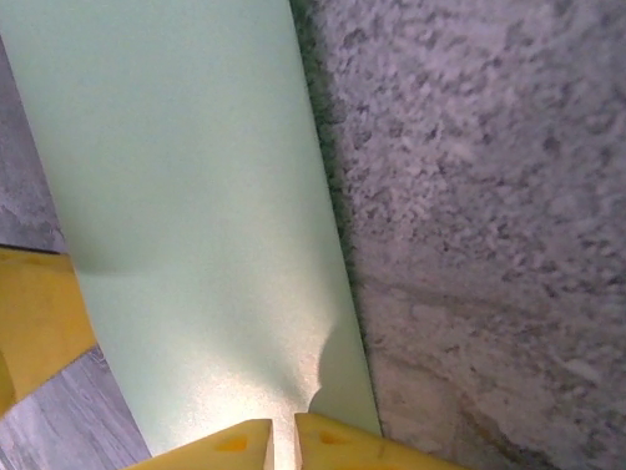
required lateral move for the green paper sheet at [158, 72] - left
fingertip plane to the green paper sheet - 2.7 cm
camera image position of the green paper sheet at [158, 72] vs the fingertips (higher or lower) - higher
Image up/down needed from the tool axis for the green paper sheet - up
